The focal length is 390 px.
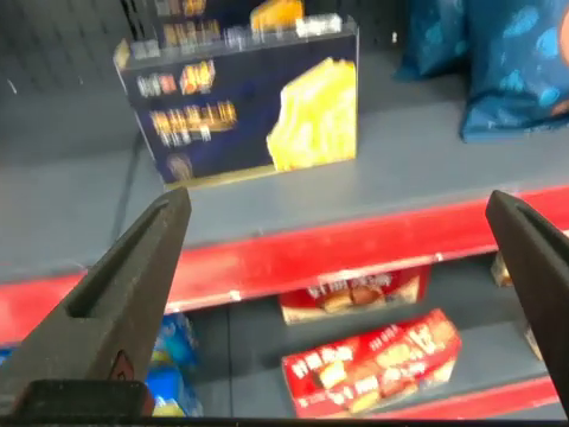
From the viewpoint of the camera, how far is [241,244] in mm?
288

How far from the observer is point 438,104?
15.06 inches

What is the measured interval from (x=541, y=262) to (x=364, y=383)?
18.33 inches

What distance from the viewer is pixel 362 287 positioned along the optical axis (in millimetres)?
649

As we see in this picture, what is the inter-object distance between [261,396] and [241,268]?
1.324ft

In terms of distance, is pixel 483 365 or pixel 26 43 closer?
pixel 26 43

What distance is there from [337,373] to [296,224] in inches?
12.05

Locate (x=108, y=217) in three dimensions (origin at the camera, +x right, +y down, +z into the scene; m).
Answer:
(-0.140, 0.003, 0.321)

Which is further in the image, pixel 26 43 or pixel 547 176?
pixel 26 43

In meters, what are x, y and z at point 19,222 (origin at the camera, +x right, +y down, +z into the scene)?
(-0.213, 0.007, 0.328)

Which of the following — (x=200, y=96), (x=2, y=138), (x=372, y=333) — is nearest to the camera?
(x=200, y=96)

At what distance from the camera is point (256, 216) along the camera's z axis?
0.299m

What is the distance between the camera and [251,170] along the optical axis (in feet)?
1.087

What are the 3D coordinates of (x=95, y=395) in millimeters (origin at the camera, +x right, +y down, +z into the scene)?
(-29, 28, 61)

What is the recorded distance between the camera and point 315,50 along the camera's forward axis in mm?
275

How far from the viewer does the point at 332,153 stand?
1.092 ft

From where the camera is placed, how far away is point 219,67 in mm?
274

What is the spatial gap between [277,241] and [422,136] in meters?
0.171

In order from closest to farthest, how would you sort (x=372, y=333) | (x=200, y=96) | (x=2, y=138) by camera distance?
(x=200, y=96), (x=2, y=138), (x=372, y=333)

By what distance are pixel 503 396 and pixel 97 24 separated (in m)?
0.768

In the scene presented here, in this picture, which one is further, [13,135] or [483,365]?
[483,365]

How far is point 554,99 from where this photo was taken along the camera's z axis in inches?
11.92

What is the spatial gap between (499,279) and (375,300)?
23.9 centimetres
